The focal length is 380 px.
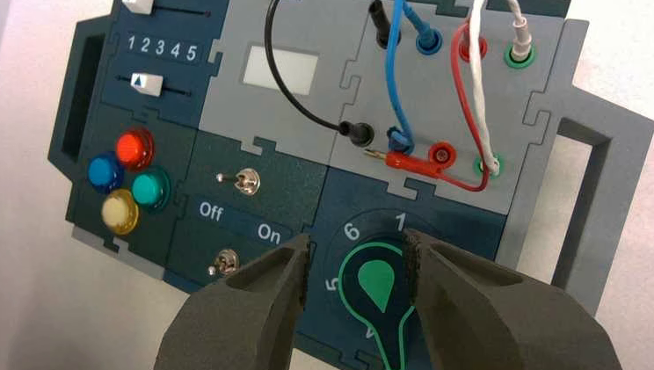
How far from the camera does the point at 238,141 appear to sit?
246 mm

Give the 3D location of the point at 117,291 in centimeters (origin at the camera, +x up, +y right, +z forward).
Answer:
(-11.2, -21.9, 39.3)

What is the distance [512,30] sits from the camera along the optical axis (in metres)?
0.187

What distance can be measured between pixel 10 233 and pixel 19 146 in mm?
109

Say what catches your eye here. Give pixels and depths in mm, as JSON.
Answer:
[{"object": "knob", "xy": [375, 285], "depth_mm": 185}]

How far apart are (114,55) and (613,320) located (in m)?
0.399

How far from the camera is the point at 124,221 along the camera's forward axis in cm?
27.2

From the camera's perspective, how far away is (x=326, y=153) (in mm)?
222

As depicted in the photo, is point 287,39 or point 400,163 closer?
point 400,163

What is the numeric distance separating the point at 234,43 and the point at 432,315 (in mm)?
212

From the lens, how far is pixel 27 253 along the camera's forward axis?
1.484 ft

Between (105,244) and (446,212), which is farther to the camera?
(105,244)

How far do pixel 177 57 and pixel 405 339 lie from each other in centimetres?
23.7

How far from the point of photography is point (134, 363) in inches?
15.03

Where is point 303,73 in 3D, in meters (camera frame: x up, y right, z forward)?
(0.069, -0.014, 0.230)

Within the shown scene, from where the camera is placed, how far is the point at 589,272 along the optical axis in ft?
0.550

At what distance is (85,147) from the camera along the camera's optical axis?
29.9cm

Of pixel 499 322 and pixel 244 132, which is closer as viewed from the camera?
pixel 499 322
